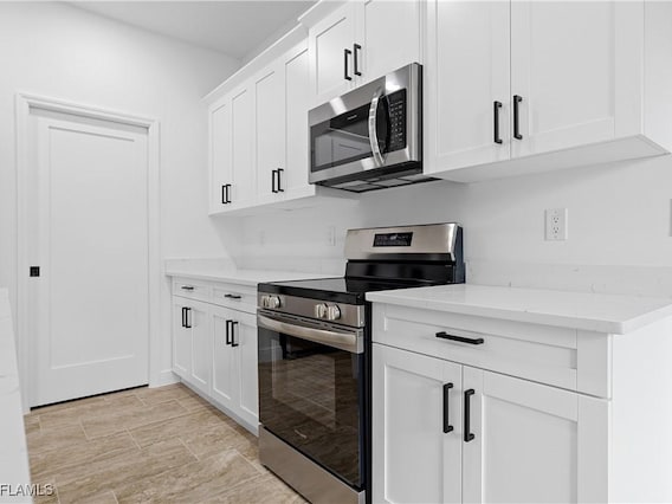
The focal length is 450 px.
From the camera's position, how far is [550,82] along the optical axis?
135 cm

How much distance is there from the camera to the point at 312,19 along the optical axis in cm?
230

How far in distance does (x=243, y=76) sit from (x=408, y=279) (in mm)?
1943

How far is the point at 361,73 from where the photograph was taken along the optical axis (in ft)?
6.59

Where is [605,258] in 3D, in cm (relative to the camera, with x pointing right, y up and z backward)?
(94, -2, -153)

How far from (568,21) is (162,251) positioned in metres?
3.12

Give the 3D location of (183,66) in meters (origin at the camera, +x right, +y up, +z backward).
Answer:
(-1.23, 1.51, -3.67)

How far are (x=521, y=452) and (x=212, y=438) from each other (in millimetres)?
1851

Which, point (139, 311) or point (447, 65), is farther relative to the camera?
point (139, 311)

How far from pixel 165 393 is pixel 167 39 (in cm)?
273

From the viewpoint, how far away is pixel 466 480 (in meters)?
1.29

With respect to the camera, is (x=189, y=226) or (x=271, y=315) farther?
(x=189, y=226)

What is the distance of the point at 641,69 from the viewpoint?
1176 mm

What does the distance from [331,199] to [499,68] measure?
132cm

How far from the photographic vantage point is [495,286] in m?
1.84

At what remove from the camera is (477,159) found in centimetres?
157

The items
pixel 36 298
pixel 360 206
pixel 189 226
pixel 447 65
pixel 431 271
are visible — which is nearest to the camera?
pixel 447 65

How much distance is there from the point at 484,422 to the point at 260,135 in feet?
7.48

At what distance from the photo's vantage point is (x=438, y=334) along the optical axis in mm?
1359

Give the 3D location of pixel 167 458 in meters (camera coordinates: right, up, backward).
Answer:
(-0.85, -1.05, -2.29)

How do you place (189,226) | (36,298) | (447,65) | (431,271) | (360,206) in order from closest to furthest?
(447,65) < (431,271) < (360,206) < (36,298) < (189,226)

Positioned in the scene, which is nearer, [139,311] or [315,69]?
[315,69]

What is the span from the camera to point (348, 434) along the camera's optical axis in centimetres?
166
